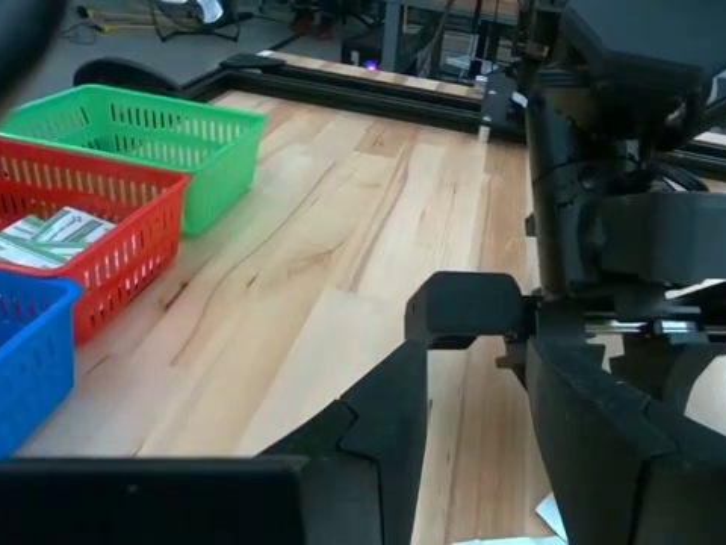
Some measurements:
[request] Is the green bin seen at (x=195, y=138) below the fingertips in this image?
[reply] no
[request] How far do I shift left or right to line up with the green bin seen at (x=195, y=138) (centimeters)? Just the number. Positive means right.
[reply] -20.6
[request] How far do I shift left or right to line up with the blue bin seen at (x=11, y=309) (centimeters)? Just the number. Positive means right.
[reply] -19.8
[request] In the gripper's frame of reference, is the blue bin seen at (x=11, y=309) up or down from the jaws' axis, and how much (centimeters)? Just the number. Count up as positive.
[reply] -3.1
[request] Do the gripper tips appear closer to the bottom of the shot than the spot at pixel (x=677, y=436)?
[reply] no
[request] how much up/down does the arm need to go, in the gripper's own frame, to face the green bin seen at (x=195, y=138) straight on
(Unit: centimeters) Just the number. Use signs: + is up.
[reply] +2.6
